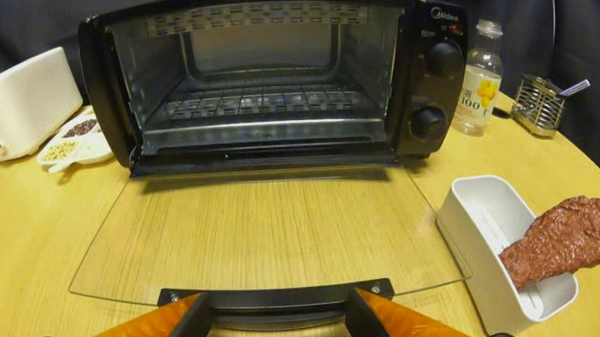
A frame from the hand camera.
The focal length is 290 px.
The distance separating the oven at (275, 79) and the white tray at (481, 210) is roughly 32.2 centimetres.
The surface at (185, 192) sits deeper in the scene than the surface at (156, 12), by 9.4 centimetres.
The estimated depth of the white tray at (481, 210) from the camera is 22.0 centimetres.
Measured from the camera, the oven at (275, 79) is 39.2 centimetres away.
From the camera's viewpoint, the closer of the surface at (354, 237) and the surface at (446, 130) is the surface at (354, 237).
In camera coordinates, the surface at (417, 213) has a depth of 23.6 centimetres.
